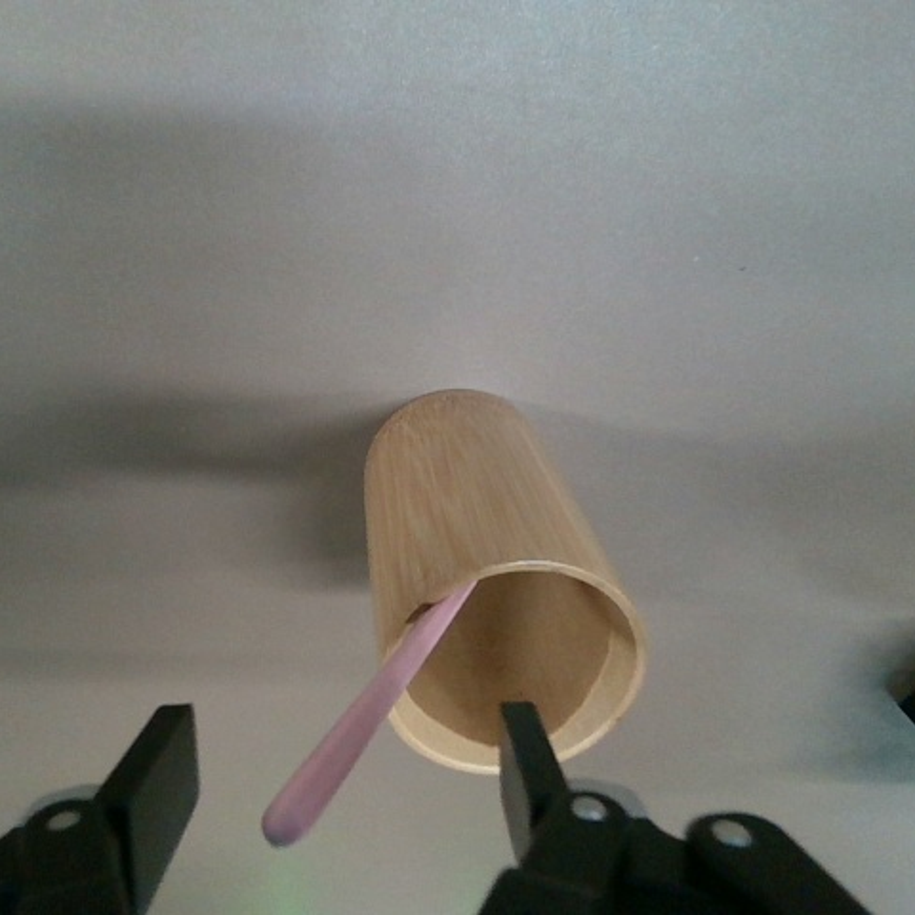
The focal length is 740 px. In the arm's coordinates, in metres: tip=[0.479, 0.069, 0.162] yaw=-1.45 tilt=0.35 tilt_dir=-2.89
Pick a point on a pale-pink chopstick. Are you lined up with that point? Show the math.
Pale-pink chopstick: pixel (302, 801)
Going straight down, the gripper lands at: (347, 428)
Offset right in the image ≈ -0.007 m
Offset up in the image ≈ 0.019 m, ignoring height (the point only appears below the landing spot because of the viewpoint)
Image right, in the arm's axes = (cos(yaw), sin(yaw)) = (cos(-1.45), sin(-1.45)) = (0.121, -0.993)
Image up, in the arm's axes = (-sin(yaw), cos(yaw)) = (0.993, 0.121)
Move = offset right × image right + offset up × image up = -0.007 × (0.121, -0.993) + 0.019 × (0.993, 0.121) = (0.018, 0.009) m
New position = tip + move = (0.479, 0.069) + (0.018, 0.009) = (0.497, 0.078) m
Distance to move = √(0.018² + 0.009²) = 0.02012 m
Lined up (within 0.02 m)? 0.02012 ≥ 0.02, so no
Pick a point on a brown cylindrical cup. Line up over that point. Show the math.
Brown cylindrical cup: pixel (466, 500)
Going straight down, the gripper lands at: (347, 428)
Offset right in the image ≈ 0.037 m
Offset up in the image ≈ 0.015 m, ignoring height (the point only appears below the landing spot because of the viewpoint)
Image right, in the arm's axes = (cos(yaw), sin(yaw)) = (cos(-1.45), sin(-1.45)) = (0.121, -0.993)
Image up, in the arm's axes = (-sin(yaw), cos(yaw)) = (0.993, 0.121)
Move = offset right × image right + offset up × image up = 0.037 × (0.121, -0.993) + 0.015 × (0.993, 0.121) = (0.019, -0.035) m
New position = tip + move = (0.479, 0.069) + (0.019, -0.035) = (0.498, 0.034) m
Distance to move = √(0.019² + (-0.035)²) = 0.040 m
Lined up to begin with (within 0.02 m)? 0.040 ≥ 0.02, so no
